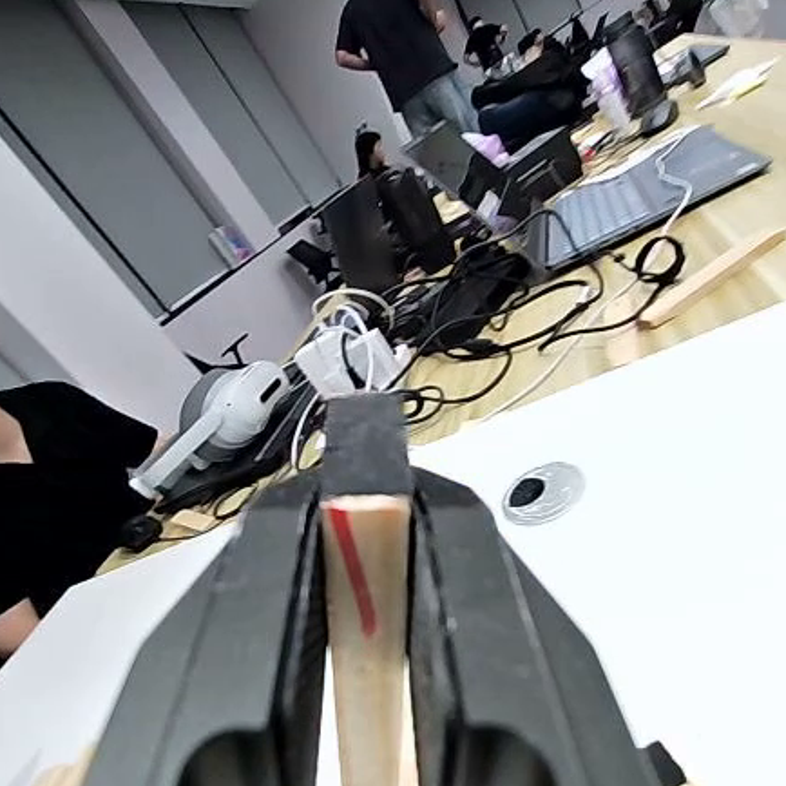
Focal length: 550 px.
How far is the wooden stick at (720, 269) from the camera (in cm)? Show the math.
Real size ≈ 13.2 cm
Endpoints: (641, 325), (776, 230)
Size in the image = √((776 - 641)² + (325 - 230)²) = 165 px
Depth = focal length · real size / size in the image = 550 · 13.2 / 165 = 44.0 cm
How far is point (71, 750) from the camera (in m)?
0.455
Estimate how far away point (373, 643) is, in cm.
8.9
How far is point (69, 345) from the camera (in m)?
1.684
